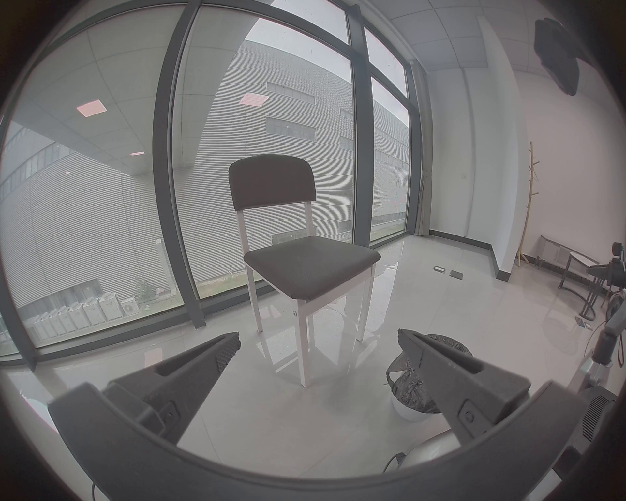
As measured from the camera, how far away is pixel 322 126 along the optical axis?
112.9cm

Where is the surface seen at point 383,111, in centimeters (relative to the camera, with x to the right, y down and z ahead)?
(84.0, -163.8, 152.9)

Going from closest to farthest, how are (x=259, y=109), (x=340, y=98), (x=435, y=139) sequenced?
(x=259, y=109), (x=340, y=98), (x=435, y=139)

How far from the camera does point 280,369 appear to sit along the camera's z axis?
0.59m

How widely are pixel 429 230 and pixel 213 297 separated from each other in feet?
10.31

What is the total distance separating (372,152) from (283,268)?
4.622 feet

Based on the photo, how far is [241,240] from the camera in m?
0.62

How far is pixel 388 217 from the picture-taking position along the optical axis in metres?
2.07

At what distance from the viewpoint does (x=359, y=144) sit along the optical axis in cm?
133.9

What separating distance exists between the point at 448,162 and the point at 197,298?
3460mm

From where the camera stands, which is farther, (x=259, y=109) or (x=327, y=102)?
(x=327, y=102)

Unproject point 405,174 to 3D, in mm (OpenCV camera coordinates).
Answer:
(1382, -1144, 2176)

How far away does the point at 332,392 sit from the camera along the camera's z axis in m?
0.50

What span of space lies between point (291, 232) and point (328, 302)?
2.700 feet

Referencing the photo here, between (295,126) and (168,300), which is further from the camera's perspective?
(295,126)

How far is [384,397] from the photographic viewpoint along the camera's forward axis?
45.3 centimetres

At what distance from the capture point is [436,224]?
2.43 meters

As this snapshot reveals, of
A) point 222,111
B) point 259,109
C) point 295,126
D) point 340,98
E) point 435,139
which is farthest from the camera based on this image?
point 435,139

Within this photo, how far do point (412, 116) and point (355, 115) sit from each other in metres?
1.58

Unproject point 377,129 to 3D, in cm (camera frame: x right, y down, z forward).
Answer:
(70.6, -132.7, 151.0)

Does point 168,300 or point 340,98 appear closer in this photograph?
point 168,300

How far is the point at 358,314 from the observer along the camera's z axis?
2.958ft

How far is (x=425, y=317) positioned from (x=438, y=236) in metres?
2.29
